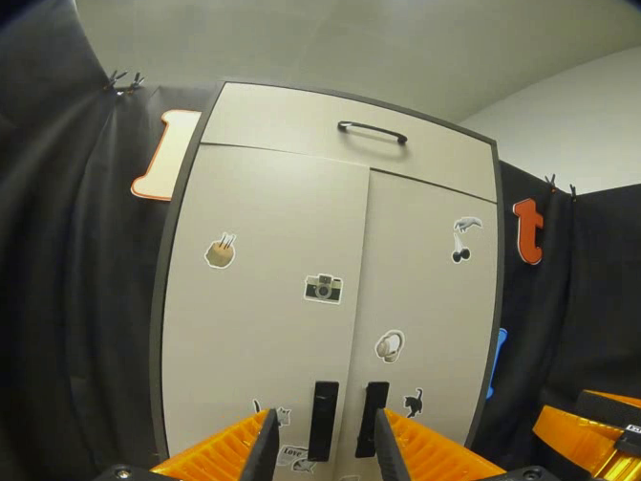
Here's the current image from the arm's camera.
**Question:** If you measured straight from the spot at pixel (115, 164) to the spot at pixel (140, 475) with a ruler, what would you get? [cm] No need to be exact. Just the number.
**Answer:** 26

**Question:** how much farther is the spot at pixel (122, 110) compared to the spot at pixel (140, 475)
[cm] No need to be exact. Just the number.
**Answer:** 15

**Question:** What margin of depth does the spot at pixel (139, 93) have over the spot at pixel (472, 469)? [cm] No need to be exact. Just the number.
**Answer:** 15

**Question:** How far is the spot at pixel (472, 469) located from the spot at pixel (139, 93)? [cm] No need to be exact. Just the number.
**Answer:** 36

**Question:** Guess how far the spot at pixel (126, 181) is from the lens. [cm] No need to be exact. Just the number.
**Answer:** 24

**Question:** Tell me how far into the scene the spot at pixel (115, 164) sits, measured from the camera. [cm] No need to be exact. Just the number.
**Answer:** 22

